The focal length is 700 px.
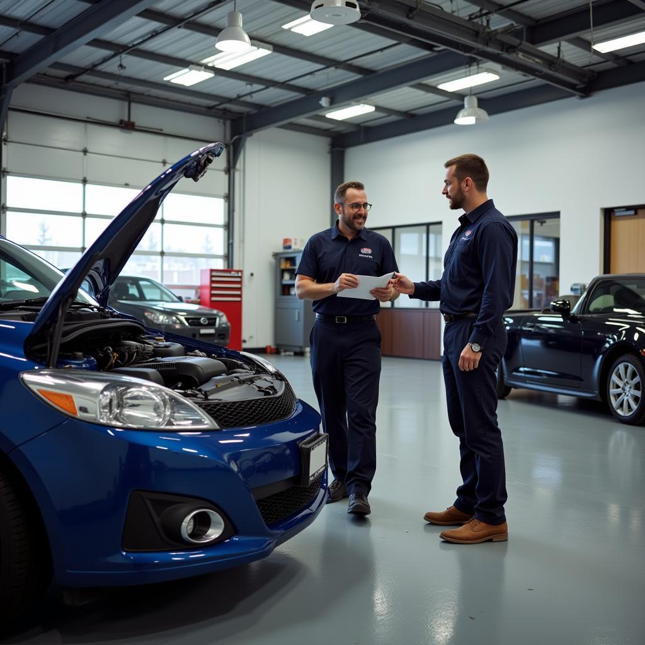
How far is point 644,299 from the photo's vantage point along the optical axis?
614cm

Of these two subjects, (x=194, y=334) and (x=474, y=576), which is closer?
(x=474, y=576)

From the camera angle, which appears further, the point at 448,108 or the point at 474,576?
the point at 448,108

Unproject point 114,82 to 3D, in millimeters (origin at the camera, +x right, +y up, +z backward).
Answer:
(-3408, 3946, -11539)

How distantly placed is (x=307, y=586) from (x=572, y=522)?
56.8 inches

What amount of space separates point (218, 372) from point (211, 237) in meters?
11.1

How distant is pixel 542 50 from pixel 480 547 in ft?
28.7

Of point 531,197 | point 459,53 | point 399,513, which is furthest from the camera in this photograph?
point 531,197

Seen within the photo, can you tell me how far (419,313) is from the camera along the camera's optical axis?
1303 centimetres

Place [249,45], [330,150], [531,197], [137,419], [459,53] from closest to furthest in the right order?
[137,419]
[249,45]
[459,53]
[531,197]
[330,150]

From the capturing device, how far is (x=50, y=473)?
1.85 m

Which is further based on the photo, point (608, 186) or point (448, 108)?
point (448, 108)

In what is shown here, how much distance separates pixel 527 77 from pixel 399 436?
7581 mm

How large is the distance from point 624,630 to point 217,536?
1.25m

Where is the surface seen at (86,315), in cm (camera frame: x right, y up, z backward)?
(-84, 2, -251)

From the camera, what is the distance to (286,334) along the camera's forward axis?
44.8ft

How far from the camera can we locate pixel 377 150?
45.9 ft

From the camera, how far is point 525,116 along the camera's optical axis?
1144cm

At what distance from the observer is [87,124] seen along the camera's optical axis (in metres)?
11.7

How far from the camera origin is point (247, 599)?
2297 millimetres

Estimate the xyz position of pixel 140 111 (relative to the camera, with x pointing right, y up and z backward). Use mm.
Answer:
(-3211, 3721, -12375)

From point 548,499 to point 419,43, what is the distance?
25.2ft

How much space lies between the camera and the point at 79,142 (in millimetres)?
11586
